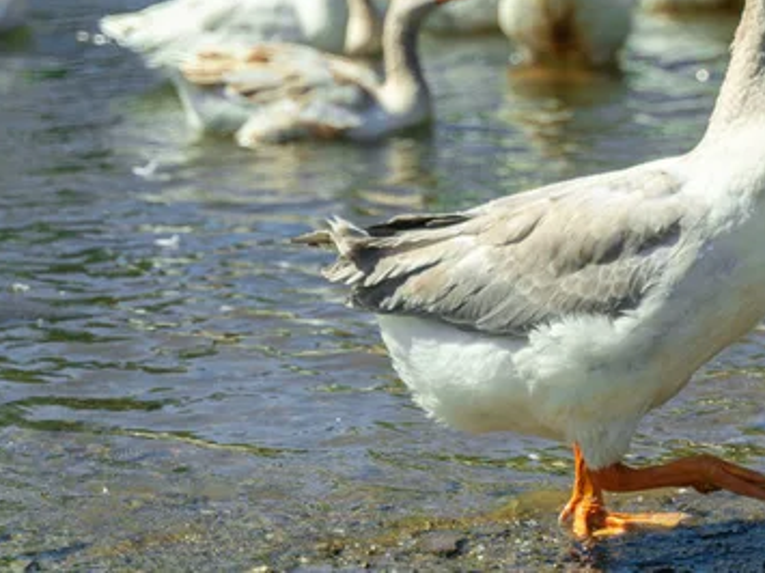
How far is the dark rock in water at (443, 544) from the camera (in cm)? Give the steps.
Edge pixels: (421, 541), (464, 548)
True size ≈ 13.9 cm
Size in pixels = √((464 - 421)² + (548 - 541)²) = 44 px
Focal length ≈ 1900 px
Distance = focal length · true size / size in pixels = 1900 · 13.9 / 44 = 600.2 cm
